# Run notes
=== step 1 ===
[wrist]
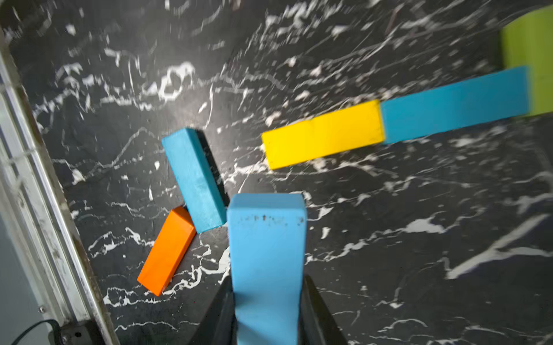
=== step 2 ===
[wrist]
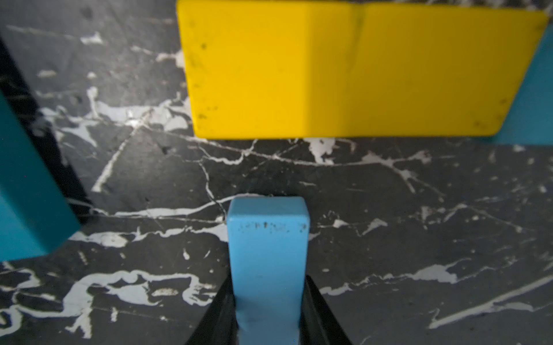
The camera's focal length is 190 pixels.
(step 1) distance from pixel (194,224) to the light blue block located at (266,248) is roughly 5.5 in
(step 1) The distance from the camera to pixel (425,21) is 5.6 in.
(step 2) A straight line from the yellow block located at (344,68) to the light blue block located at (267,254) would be 2.3 in long.
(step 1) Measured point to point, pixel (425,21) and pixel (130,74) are 10.1 in apart.
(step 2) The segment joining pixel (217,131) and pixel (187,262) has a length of 2.5 in.
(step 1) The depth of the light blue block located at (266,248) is 2.6 in.
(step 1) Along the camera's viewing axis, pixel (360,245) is 6.7 in out.
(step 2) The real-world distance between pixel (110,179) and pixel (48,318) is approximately 3.4 in.
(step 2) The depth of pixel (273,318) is 3.1 in.
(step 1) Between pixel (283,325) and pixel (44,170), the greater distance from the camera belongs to pixel (44,170).
